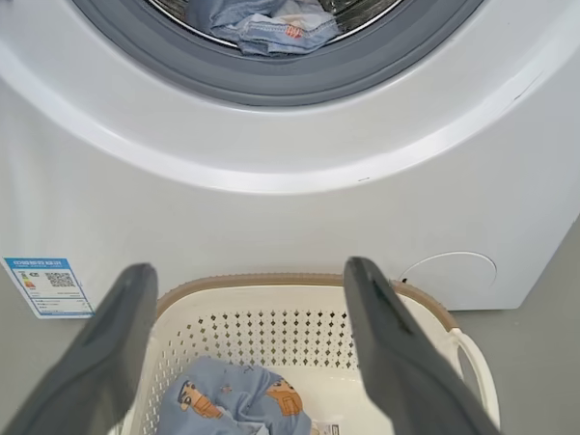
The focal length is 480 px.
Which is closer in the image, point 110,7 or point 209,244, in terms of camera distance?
point 110,7

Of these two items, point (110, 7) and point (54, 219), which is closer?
point (110, 7)

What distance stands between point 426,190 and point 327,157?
3.66 inches

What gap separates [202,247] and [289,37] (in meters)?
0.213

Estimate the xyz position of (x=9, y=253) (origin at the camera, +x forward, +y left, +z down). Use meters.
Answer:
(0.447, 0.274, 0.036)

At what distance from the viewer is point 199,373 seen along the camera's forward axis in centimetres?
44.1

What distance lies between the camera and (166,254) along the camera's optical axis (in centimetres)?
46.3

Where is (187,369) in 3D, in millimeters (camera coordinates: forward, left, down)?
(449, 96, 144)

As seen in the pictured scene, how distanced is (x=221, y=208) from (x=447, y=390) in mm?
363

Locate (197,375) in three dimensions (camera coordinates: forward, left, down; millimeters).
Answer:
(438, 85, 146)

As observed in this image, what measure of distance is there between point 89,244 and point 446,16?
1.201 feet

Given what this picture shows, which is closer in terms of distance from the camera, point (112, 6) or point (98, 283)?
point (112, 6)

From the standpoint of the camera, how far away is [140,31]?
0.320 meters

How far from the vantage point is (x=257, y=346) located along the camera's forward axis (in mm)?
509

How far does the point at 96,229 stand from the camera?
43.2cm

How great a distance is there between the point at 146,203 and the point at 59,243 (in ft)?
0.343

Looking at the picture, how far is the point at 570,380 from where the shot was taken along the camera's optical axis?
1.719 ft

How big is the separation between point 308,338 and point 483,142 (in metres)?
0.263

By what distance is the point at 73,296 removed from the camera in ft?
1.657

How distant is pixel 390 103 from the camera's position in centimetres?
37.6

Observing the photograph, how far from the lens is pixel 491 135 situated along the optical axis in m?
0.381
